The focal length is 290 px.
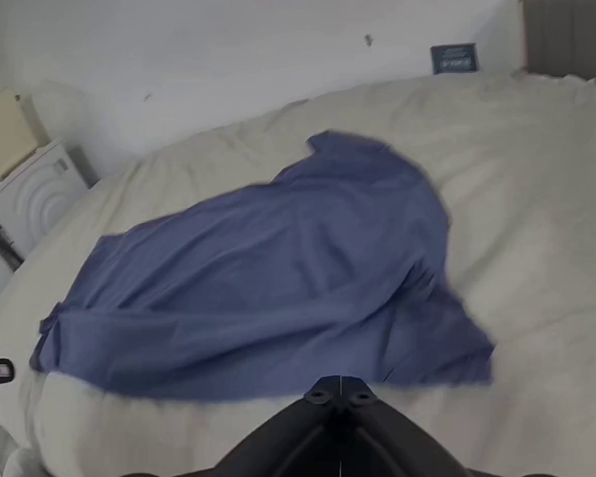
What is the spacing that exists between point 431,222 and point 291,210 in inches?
7.03

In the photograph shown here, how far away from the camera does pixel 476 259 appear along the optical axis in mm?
241

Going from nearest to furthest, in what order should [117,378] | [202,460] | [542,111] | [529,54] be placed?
[202,460] < [117,378] < [542,111] < [529,54]

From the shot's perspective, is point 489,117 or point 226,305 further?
point 489,117

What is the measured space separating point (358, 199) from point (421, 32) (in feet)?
3.064

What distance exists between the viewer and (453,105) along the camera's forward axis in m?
0.545

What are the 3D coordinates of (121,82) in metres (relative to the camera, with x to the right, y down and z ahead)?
(-0.866, -0.742, 1.124)

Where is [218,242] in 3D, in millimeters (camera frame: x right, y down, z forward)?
(-108, 5, 389)

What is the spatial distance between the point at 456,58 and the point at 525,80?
1.239 ft

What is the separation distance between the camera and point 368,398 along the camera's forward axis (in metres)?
0.084

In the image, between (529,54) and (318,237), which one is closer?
(318,237)

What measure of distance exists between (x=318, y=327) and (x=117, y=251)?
0.458 metres

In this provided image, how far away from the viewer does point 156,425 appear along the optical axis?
0.224 metres

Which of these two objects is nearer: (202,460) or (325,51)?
(202,460)

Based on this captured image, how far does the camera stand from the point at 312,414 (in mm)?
79

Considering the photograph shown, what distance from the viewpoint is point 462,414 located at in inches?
5.97

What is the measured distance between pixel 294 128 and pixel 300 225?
44.5 centimetres

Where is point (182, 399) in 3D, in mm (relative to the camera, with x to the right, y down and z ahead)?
(-115, 150, 238)

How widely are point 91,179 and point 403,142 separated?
5.789 feet

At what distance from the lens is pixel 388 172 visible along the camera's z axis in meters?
0.372

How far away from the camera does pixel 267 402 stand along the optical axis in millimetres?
214

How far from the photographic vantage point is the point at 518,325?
17.9cm

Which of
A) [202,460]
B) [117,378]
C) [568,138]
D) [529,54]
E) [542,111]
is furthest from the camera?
[529,54]
